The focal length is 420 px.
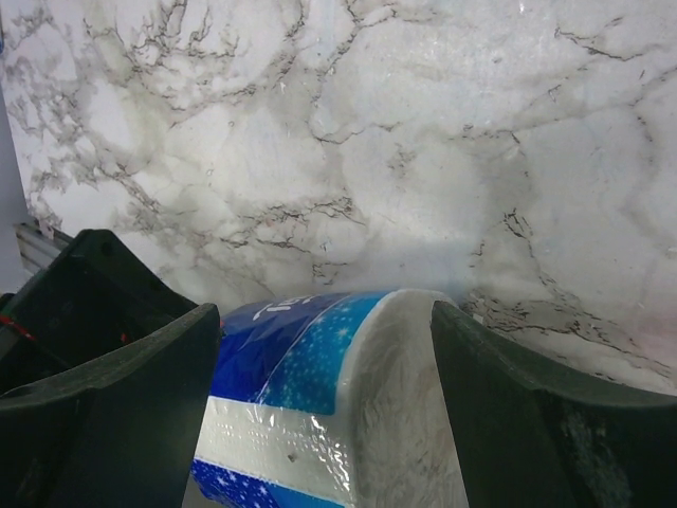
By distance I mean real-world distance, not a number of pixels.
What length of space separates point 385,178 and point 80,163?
1.191 feet

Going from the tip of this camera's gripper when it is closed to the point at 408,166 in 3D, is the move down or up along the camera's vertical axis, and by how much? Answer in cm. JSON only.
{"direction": "up", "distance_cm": 6.3}

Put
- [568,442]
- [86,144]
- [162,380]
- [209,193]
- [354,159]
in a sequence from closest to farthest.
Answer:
[568,442], [162,380], [354,159], [209,193], [86,144]

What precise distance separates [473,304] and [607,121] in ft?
0.31

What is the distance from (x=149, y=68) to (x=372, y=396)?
0.969 feet

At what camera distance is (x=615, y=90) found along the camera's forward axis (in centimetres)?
14.5

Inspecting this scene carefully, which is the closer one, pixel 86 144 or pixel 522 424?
pixel 522 424

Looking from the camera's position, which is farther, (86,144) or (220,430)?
(86,144)

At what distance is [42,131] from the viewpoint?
45.9cm

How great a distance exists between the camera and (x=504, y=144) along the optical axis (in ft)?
0.56

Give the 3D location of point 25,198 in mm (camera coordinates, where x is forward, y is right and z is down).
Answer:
(551, -424, -77)

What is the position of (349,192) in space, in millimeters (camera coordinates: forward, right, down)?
(226, 4, -35)

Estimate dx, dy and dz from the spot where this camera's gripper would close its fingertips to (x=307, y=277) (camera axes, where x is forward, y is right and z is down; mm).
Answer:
(113, -15, -6)

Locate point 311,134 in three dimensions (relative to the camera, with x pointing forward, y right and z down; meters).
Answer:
(0.232, -0.017, -0.068)

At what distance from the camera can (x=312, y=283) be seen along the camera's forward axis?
261mm

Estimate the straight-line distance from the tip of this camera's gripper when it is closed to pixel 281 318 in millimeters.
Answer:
42

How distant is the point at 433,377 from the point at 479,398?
0.235 feet

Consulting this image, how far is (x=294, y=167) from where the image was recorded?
0.805ft

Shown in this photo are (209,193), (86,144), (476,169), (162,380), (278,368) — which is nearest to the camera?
(162,380)

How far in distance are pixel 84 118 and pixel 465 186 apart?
0.38 metres

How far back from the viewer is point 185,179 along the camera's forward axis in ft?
1.03

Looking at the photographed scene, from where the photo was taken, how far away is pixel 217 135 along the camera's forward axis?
28.0cm

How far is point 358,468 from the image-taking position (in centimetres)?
12.9

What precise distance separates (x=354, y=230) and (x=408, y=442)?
0.12 meters

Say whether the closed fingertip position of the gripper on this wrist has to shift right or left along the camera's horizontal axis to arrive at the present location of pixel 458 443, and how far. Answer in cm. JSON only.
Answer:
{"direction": "right", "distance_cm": 3.9}

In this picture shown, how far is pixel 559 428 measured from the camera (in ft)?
0.20
